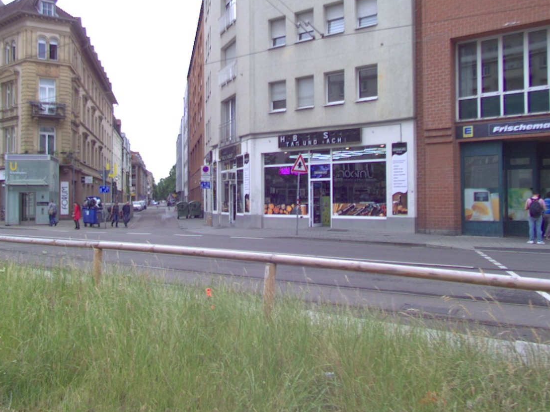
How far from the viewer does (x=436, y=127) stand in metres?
19.6

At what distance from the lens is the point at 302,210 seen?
2290cm

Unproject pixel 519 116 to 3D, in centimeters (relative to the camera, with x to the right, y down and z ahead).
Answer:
(857, -311, 1874)

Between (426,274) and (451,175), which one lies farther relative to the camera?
(451,175)

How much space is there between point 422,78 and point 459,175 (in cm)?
400

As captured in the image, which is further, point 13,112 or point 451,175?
point 13,112

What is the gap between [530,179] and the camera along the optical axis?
64.3ft

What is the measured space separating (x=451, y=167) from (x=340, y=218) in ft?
16.1

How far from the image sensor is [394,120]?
2035cm

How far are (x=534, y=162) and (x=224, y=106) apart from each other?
15338 millimetres

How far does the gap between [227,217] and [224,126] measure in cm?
505

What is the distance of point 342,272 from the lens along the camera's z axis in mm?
10487

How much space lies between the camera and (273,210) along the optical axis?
77.9 ft

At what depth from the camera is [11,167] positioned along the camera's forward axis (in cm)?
3000

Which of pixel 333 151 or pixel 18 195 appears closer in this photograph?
pixel 333 151

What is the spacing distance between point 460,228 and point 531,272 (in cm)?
867

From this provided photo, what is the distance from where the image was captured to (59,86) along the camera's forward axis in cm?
3670

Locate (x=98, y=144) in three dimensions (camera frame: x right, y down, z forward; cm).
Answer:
(-2057, -694, 5550)

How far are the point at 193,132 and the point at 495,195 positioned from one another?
133ft

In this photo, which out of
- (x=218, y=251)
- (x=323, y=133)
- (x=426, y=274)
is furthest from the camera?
(x=323, y=133)

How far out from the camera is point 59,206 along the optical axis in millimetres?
36673

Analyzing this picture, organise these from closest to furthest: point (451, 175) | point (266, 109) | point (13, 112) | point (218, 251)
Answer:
1. point (218, 251)
2. point (451, 175)
3. point (266, 109)
4. point (13, 112)

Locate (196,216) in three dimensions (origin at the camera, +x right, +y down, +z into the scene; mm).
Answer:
(-6567, 843, 40743)
